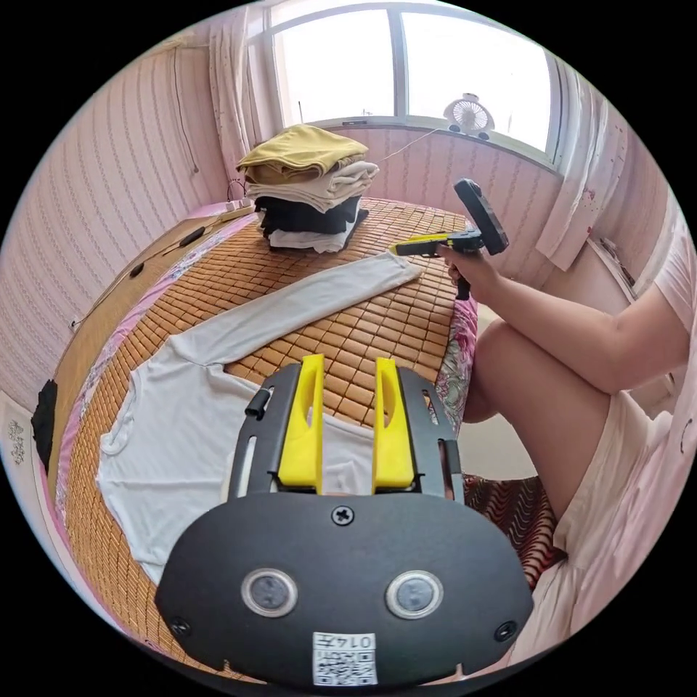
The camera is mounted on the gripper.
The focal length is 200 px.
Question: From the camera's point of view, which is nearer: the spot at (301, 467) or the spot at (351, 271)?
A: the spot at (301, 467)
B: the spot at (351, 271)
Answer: A

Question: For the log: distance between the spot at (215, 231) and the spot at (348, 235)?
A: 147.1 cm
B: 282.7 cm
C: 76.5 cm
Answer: C

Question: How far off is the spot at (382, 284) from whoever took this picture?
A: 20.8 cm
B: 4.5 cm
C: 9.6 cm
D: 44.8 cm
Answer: D

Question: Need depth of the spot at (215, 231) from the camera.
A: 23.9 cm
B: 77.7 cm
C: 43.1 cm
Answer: B

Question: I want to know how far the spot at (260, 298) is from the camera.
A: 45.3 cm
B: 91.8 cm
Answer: A

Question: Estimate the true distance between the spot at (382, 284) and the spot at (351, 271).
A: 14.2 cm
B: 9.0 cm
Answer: B

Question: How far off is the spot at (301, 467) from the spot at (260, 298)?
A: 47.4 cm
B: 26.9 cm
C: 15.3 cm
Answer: A

